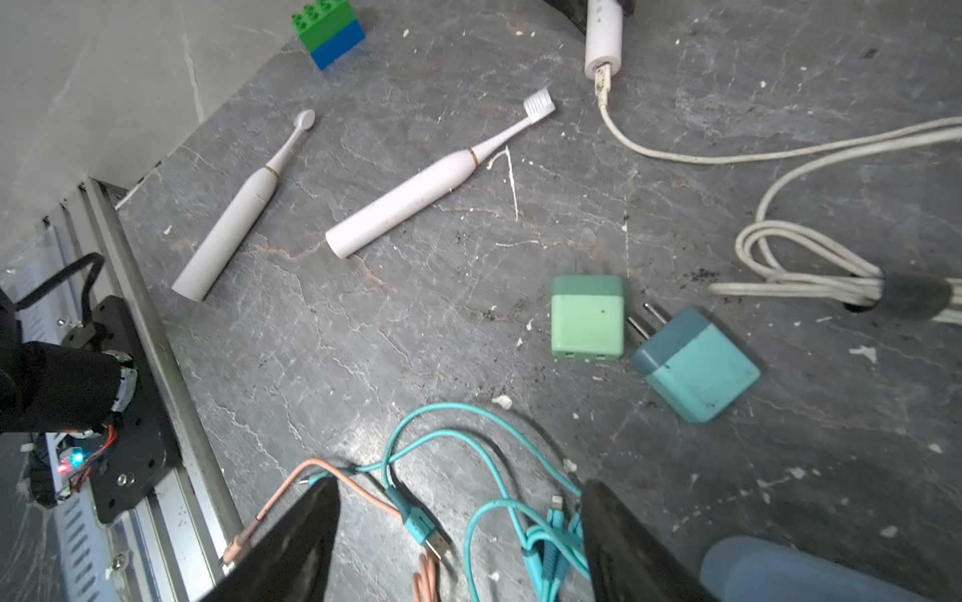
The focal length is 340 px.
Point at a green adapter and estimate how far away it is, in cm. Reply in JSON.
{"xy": [586, 325], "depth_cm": 19.6}
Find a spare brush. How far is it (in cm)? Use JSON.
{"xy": [244, 203], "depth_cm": 32.0}
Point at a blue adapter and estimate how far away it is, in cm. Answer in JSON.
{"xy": [695, 365], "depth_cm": 17.6}
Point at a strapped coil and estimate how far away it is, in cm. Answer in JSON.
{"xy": [812, 276], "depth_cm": 18.5}
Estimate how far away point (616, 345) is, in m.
0.191
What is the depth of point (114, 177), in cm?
45.9
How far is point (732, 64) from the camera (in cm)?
25.5
